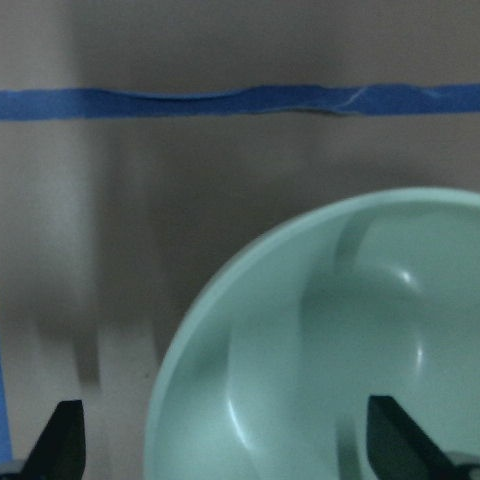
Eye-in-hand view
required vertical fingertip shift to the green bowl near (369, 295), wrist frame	3.7 centimetres up
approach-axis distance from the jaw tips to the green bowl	1.1 centimetres
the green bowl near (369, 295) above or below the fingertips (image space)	above
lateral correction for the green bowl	right
